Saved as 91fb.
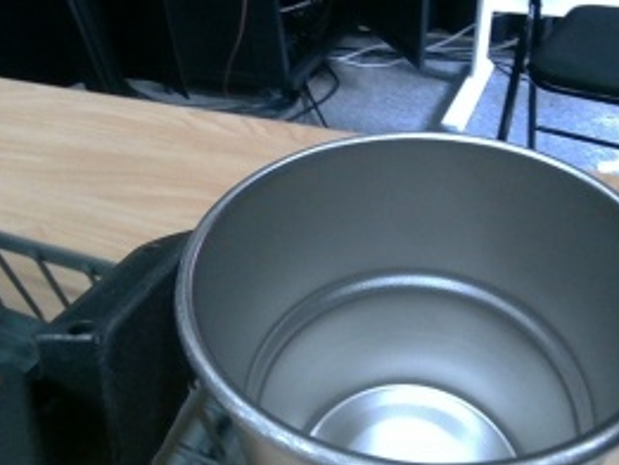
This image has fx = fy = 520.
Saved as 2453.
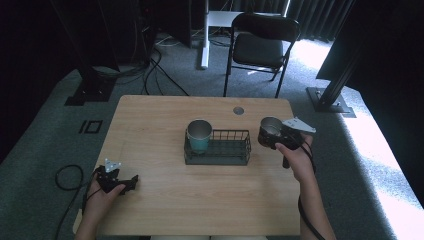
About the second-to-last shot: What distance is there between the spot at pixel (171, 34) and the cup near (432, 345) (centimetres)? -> 150.2 cm
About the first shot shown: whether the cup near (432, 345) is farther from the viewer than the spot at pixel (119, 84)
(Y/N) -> N
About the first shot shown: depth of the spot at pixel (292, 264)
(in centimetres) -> 11.1 cm
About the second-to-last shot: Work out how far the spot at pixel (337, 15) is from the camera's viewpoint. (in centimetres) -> 206.9 cm
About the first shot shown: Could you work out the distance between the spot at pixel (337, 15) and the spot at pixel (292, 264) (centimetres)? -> 215.0 cm
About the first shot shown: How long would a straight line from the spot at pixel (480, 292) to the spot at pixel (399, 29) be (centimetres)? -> 180.0 cm
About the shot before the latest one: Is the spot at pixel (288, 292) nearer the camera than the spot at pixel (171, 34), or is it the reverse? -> The spot at pixel (288, 292)
